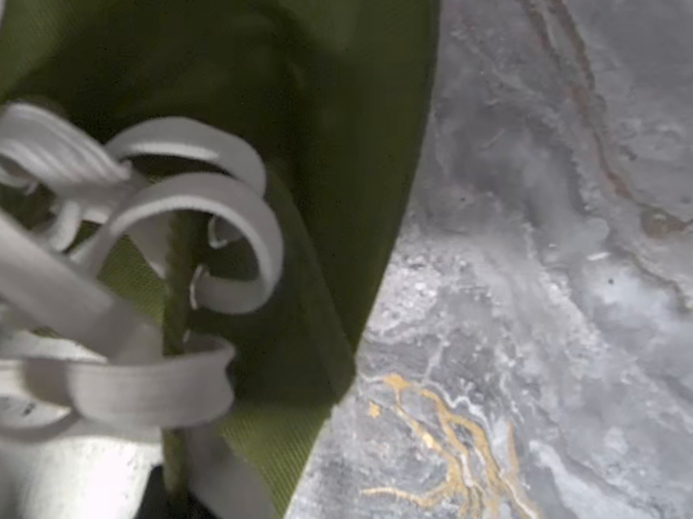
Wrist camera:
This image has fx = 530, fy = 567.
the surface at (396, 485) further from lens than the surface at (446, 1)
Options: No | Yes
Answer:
Yes
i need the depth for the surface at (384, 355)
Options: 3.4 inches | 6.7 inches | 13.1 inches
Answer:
6.7 inches
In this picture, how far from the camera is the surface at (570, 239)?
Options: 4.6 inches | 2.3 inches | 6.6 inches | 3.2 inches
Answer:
6.6 inches
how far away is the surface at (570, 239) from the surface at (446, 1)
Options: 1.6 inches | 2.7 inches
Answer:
2.7 inches
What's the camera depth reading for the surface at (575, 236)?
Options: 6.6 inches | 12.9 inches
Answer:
6.6 inches
